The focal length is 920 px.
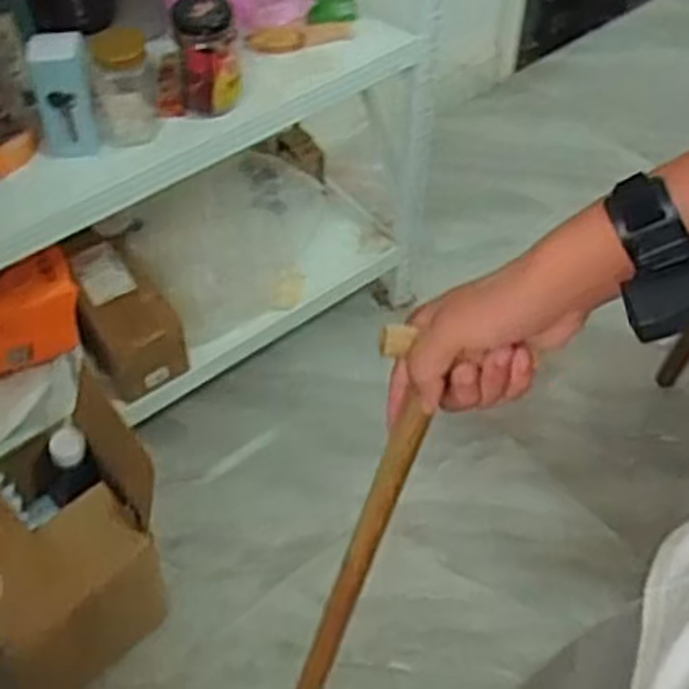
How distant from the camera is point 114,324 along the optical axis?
1.449 meters

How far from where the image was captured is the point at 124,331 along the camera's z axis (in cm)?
144.1

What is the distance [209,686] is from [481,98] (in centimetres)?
157.7

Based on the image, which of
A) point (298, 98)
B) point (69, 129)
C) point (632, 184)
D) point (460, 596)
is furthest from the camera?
point (460, 596)

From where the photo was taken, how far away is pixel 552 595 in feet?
5.232

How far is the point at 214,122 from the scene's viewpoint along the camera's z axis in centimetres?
123.5

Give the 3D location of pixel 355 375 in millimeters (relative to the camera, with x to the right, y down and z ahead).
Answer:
(19, 54, 1815)

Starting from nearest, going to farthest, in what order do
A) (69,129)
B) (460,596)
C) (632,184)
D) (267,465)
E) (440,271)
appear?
(632,184) < (69,129) < (460,596) < (267,465) < (440,271)

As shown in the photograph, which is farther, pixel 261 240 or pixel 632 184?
pixel 261 240

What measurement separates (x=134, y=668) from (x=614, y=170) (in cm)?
154.8

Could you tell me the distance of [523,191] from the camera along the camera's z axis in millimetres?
2180

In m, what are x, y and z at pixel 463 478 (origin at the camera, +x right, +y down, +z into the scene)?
(0.196, 0.217, 1.632)

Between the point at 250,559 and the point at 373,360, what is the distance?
0.461m

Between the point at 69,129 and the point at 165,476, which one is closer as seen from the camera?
the point at 69,129

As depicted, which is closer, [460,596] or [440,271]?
[460,596]

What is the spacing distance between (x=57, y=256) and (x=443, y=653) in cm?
83.3

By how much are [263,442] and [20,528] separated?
54.2 centimetres

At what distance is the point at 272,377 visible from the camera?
5.777 ft

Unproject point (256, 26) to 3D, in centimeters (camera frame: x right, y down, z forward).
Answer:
(-13.1, -47.7, 132.8)

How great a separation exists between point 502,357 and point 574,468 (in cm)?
114.7

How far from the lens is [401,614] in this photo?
4.981 ft

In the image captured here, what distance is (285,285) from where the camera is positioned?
5.367 feet

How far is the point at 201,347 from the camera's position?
1.573 metres
